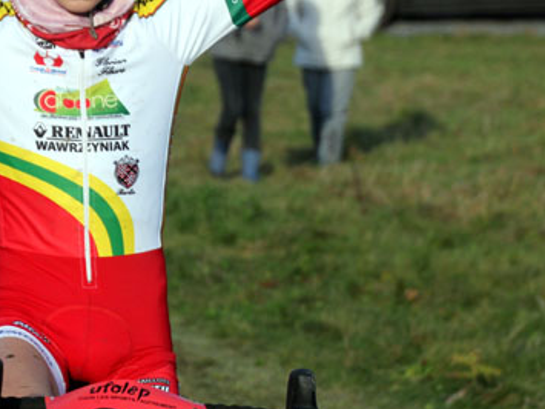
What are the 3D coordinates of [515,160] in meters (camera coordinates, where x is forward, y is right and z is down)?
(11.58, 1.86, -0.34)

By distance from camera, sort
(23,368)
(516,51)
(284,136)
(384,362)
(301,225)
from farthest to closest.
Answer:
(516,51) → (284,136) → (301,225) → (384,362) → (23,368)

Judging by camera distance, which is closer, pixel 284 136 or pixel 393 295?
pixel 393 295

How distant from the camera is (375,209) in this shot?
10.0 metres

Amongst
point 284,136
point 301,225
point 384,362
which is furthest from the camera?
point 284,136

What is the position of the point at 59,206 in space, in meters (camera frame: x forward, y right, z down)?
(3.60, -0.52, 0.01)

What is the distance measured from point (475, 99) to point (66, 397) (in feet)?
38.8

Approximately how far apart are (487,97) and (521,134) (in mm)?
1815

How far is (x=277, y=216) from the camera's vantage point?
32.2 ft

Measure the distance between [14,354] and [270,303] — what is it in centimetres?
476

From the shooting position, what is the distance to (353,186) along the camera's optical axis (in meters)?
10.7

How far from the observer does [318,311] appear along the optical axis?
7.99 meters

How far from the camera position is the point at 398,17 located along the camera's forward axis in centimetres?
2009

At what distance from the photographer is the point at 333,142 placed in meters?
11.5

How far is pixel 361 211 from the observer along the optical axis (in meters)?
9.98

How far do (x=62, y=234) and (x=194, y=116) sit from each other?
32.2 feet

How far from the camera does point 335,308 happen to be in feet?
26.3

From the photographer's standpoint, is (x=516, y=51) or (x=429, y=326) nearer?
(x=429, y=326)

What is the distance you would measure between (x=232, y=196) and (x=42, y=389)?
6998mm

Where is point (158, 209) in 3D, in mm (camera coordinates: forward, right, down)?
(3736, -284, 14)

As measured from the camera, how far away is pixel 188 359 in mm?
7219

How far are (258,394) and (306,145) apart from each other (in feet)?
19.1

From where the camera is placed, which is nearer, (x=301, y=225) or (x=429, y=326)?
(x=429, y=326)
